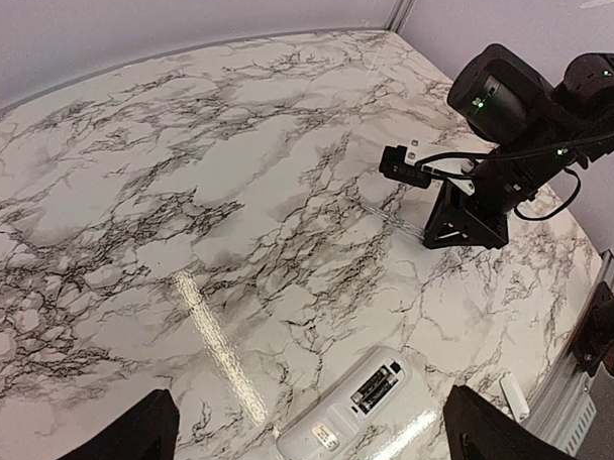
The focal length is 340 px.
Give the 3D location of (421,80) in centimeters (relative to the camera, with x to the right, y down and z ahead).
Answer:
(22.9, -30.0, 61.2)

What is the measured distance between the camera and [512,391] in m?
0.318

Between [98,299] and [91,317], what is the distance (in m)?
0.019

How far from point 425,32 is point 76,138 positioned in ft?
2.497

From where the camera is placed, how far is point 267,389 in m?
0.274

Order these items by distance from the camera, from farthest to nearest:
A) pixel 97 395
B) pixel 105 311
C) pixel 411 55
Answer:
pixel 411 55 → pixel 105 311 → pixel 97 395

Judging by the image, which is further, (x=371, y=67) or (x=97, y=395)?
(x=371, y=67)

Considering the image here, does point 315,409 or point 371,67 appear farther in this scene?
point 371,67

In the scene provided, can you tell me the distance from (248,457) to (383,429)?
12.5 cm

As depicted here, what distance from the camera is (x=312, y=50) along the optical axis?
22.34 inches

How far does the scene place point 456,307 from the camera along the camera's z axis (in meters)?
0.362

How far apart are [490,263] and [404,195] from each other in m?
0.150

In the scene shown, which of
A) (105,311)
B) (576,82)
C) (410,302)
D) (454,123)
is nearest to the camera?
(576,82)

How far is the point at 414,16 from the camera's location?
69.7 cm

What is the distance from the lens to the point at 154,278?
0.299m

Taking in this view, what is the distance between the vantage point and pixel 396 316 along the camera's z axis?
0.339 m

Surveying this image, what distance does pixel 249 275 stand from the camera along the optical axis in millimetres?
325

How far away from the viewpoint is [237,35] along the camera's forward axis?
22.01 inches

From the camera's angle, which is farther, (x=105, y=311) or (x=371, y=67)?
(x=371, y=67)

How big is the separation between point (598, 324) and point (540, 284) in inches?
5.25

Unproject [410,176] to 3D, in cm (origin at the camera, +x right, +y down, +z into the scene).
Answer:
(10.1, -5.3, 32.0)

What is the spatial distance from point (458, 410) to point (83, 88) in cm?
55.9

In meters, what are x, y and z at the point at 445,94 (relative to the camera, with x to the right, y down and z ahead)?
(0.278, -0.273, 0.609)
